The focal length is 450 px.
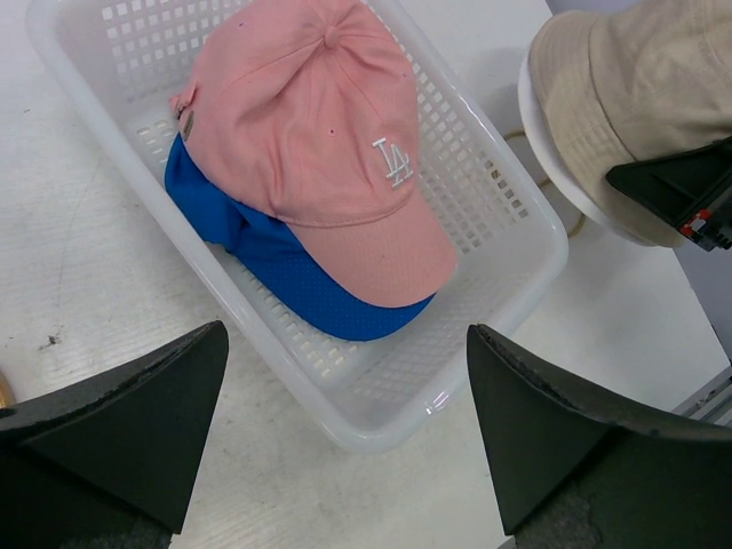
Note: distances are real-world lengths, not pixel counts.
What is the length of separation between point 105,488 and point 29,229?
31.2 centimetres

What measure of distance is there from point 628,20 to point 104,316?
46.5 centimetres

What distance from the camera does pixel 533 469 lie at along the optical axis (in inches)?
3.62

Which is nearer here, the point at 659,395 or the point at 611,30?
the point at 611,30

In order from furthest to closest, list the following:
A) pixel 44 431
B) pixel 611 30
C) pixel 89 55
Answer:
pixel 611 30 > pixel 89 55 > pixel 44 431

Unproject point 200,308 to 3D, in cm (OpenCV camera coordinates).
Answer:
(-12.5, 2.2, 34.6)

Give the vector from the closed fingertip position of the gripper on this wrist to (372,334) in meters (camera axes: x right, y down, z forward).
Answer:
(0.012, 0.027, 0.215)

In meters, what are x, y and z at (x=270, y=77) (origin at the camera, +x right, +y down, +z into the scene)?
(-0.063, -0.137, 0.303)

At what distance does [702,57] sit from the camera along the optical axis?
0.32 metres

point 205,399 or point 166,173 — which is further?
point 166,173

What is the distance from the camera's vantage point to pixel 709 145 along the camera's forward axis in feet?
1.07

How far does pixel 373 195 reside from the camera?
33.4 centimetres

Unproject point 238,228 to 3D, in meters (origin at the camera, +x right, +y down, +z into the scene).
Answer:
(-0.090, -0.037, 0.323)

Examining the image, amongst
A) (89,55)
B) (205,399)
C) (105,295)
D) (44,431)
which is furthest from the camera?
(105,295)

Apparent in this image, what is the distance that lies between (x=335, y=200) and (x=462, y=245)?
16.2cm

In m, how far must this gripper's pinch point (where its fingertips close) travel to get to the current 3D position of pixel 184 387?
0.06

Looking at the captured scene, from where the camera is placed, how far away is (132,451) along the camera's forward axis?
8.9cm

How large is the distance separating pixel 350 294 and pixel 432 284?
67mm

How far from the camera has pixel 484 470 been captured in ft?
1.32

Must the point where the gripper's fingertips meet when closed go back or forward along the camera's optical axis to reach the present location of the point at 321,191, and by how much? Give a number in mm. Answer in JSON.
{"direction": "forward", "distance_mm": 172}

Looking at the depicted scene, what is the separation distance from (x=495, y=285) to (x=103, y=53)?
13.24 inches

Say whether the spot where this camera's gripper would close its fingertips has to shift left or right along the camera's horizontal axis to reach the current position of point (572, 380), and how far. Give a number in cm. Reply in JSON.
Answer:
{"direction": "right", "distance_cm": 4.9}

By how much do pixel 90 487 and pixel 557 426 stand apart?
0.269 feet

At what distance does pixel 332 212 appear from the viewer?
0.33m

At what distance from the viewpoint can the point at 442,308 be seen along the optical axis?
39.9cm

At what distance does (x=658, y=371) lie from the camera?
0.53m
